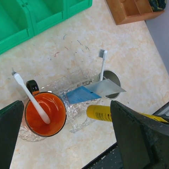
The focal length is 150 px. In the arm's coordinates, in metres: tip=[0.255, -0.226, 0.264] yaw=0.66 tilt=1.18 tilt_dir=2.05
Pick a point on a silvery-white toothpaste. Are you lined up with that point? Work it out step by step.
Silvery-white toothpaste: at (106, 87)
Where the gripper would land if it went straight down: (30, 116)
Error right in the picture ≈ 0.114 m
Error up in the picture ≈ 0.047 m
Picture right, in the arm's axes = (cos(yaw), sin(yaw)) = (cos(0.66), sin(0.66)) = (0.790, 0.613)
Picture up, in the arm's axes = (-sin(yaw), cos(yaw)) = (-0.613, 0.790)
Move = error right × picture right + error up × picture up = 0.114 × (0.790, 0.613) + 0.047 × (-0.613, 0.790) = (0.061, 0.107) m
New position = tip + move = (0.255, -0.226) + (0.061, 0.107) = (0.316, -0.119) m
Distance to move = √(0.061² + 0.107²) = 0.123 m
Lined up (within 0.02 m)? 0.123 ≥ 0.02, so no
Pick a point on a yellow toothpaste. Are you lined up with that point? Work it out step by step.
Yellow toothpaste: at (101, 112)
Where the gripper would land if it went straight down: (30, 116)
Error right in the picture ≈ 0.106 m
Error up in the picture ≈ 0.003 m
Picture right, in the arm's axes = (cos(yaw), sin(yaw)) = (cos(0.66), sin(0.66)) = (0.790, 0.613)
Picture up, in the arm's axes = (-sin(yaw), cos(yaw)) = (-0.613, 0.790)
Move = error right × picture right + error up × picture up = 0.106 × (0.790, 0.613) + 0.003 × (-0.613, 0.790) = (0.082, 0.067) m
New position = tip + move = (0.255, -0.226) + (0.082, 0.067) = (0.337, -0.159) m
Distance to move = √(0.082² + 0.067²) = 0.106 m
Lined up (within 0.02 m)? 0.106 ≥ 0.02, so no
